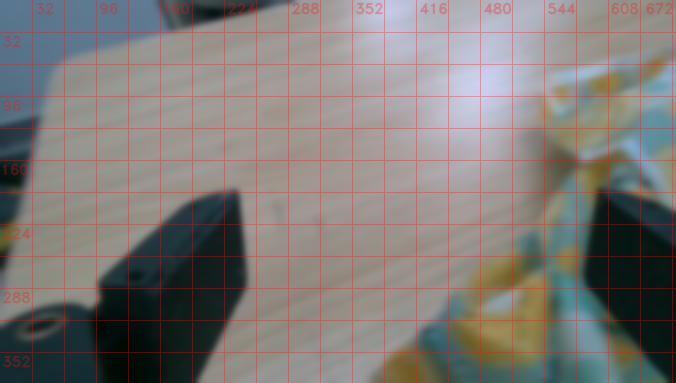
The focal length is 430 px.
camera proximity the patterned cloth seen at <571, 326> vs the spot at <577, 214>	the patterned cloth seen at <571, 326>
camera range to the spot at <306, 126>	31.0 centimeters
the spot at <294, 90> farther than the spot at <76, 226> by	7.4 centimeters
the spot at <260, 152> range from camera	29.7 centimeters
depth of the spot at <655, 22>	35.0 centimeters
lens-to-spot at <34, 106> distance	131.4 centimeters
